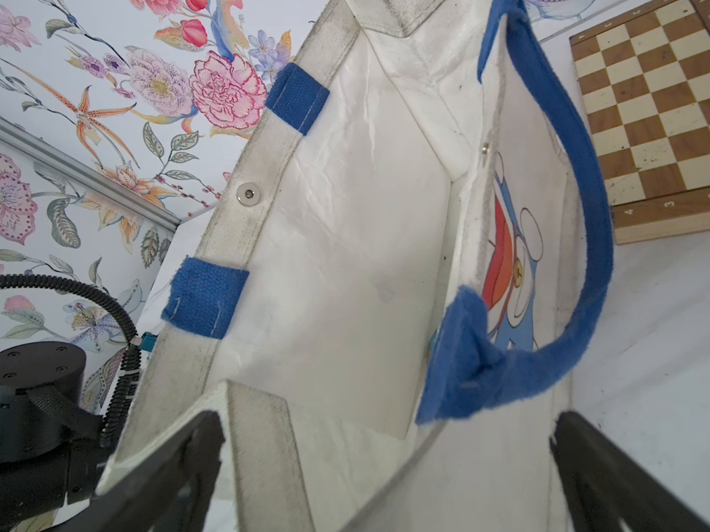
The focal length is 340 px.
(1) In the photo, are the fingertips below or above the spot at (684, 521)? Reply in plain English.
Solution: The fingertips appear above the spot at (684, 521) in the photo.
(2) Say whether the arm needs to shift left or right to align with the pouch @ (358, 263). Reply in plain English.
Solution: That's left.
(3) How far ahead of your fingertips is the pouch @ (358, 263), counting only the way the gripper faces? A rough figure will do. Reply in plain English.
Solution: 175 mm or so.
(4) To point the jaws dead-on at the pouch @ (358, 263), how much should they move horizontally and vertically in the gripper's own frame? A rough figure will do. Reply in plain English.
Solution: The gripper should go 24 mm left and 51 mm down.
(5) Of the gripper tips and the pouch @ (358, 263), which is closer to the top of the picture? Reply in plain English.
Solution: The pouch @ (358, 263) is nearer the top of the picture than the gripper tips.
